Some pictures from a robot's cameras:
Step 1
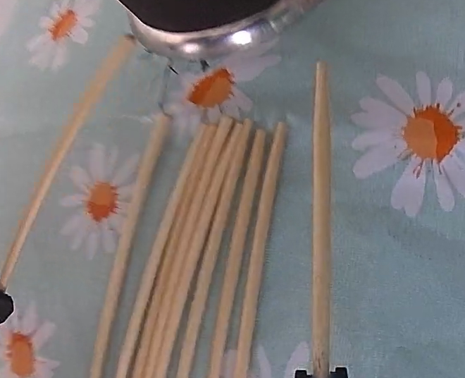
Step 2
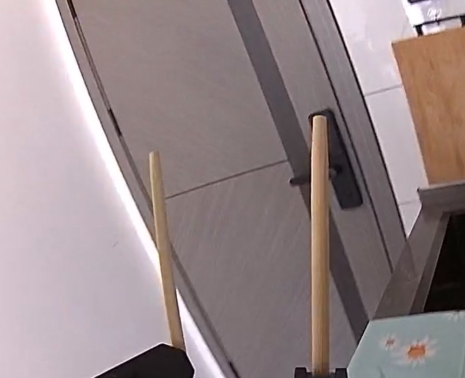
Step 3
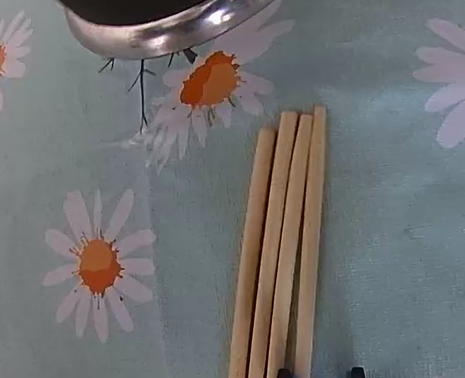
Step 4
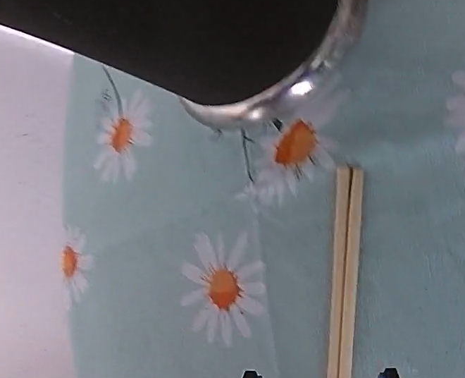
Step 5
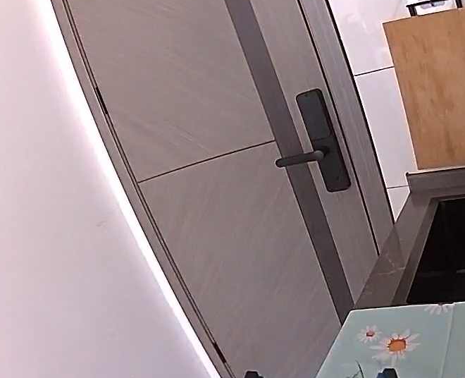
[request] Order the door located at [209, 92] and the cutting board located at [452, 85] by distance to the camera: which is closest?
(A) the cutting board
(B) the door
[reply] A
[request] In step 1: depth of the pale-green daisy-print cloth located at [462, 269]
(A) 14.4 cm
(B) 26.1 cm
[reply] A
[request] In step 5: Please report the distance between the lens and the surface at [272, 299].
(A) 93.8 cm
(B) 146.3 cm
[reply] B
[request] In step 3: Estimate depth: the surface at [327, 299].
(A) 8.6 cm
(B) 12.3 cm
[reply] B
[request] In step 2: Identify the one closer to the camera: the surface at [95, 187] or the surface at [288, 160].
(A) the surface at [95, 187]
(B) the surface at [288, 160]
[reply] B
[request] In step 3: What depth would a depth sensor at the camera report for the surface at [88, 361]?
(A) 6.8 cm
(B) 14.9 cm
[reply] B
